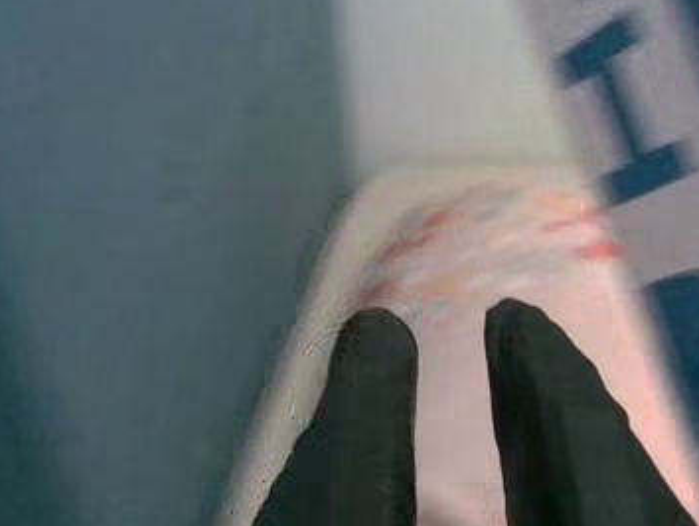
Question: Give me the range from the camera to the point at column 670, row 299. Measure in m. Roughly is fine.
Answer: I'd say 0.17m.

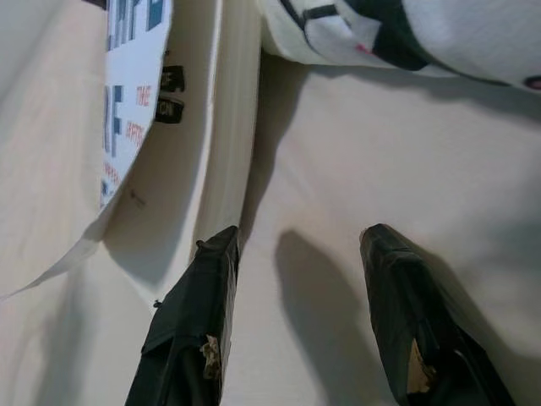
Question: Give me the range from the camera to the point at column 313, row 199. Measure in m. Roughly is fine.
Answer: I'd say 0.12m.

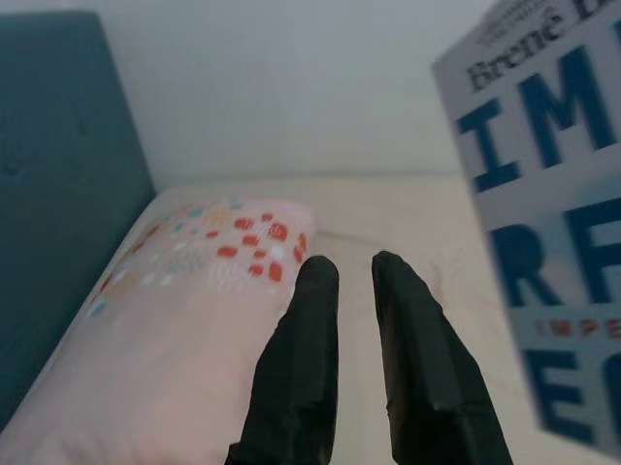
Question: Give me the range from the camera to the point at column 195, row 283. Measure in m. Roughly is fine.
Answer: I'd say 0.54m.

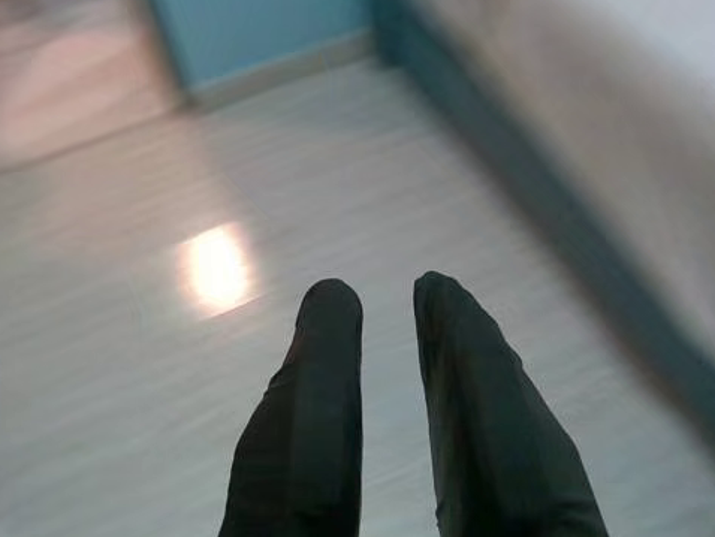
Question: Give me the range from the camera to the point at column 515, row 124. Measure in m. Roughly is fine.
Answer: I'd say 0.86m.

